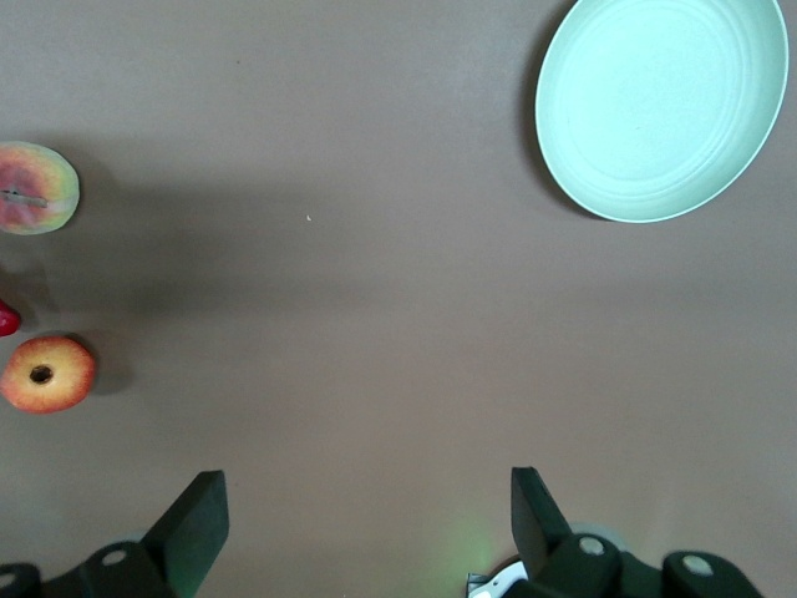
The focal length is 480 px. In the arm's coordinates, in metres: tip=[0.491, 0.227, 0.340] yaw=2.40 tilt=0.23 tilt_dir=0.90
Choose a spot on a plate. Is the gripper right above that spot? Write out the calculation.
Plate: pixel (660, 99)
Going straight down, the gripper lands at: (381, 243)
Error right in the picture ≈ 0.262 m
Error up in the picture ≈ 0.134 m
Picture right, in the arm's axes = (cos(yaw), sin(yaw)) = (cos(2.40), sin(2.40)) = (-0.737, 0.675)
Picture up, in the arm's axes = (-sin(yaw), cos(yaw)) = (-0.675, -0.737)
Move = error right × picture right + error up × picture up = 0.262 × (-0.737, 0.675) + 0.134 × (-0.675, -0.737) = (-0.284, 0.078) m
New position = tip + move = (0.491, 0.227) + (-0.284, 0.078) = (0.207, 0.305) m
Length of the move = √((-0.284)² + 0.078²) = 0.295 m
Lined up (within 0.02 m)? 0.295 ≥ 0.02, so no
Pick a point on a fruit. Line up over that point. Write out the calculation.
Fruit: pixel (47, 376)
Going straight down, the gripper lands at: (381, 243)
Error right in the picture ≈ -0.323 m
Error up in the picture ≈ -0.113 m
Picture right, in the arm's axes = (cos(yaw), sin(yaw)) = (cos(2.40), sin(2.40)) = (-0.737, 0.675)
Picture up, in the arm's axes = (-sin(yaw), cos(yaw)) = (-0.675, -0.737)
Move = error right × picture right + error up × picture up = -0.323 × (-0.737, 0.675) + (-0.113) × (-0.675, -0.737) = (0.314, -0.135) m
New position = tip + move = (0.491, 0.227) + (0.314, -0.135) = (0.805, 0.092) m
Length of the move = √(0.314² + (-0.135)²) = 0.342 m
Already lined up (within 0.02 m)? 0.342 ≥ 0.02, so no
